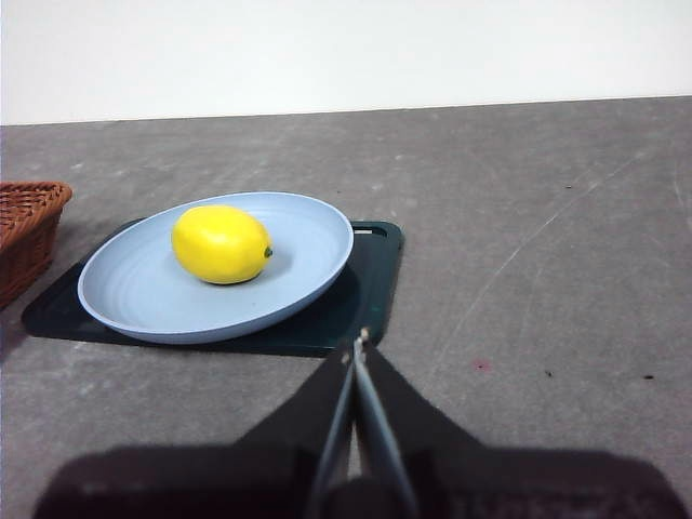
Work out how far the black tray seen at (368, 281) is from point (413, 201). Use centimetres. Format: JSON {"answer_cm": 14.5}
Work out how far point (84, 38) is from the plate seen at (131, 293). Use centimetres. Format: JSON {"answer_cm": 60.1}
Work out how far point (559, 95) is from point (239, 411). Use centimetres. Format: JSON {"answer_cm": 64.9}
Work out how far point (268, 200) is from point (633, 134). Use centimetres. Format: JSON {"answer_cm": 43.8}
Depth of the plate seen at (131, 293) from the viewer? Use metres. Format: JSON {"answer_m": 0.364}
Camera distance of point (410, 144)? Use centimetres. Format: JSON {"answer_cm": 61.6}
